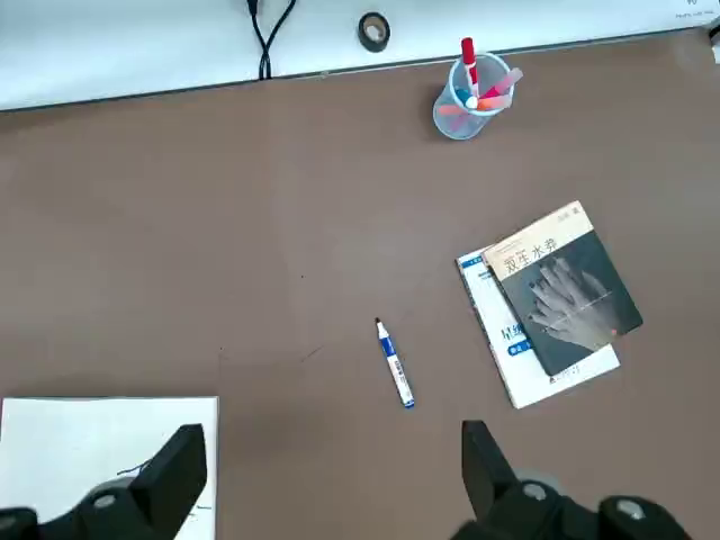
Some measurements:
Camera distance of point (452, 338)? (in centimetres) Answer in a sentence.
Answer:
The distance from the camera to point (452, 338) is 65.0 centimetres.
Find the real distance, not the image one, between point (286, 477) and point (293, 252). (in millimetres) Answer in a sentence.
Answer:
The segment joining point (286, 477) and point (293, 252) has a length of 324 millimetres.
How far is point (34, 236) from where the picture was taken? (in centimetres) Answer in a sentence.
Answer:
In this image, the depth of point (34, 236) is roughly 62.7 centimetres.
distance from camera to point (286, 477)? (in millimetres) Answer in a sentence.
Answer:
The z-distance from the camera to point (286, 477) is 620 millimetres.
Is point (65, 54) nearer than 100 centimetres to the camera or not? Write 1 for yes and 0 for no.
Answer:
1
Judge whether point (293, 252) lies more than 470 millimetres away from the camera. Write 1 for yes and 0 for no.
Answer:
1
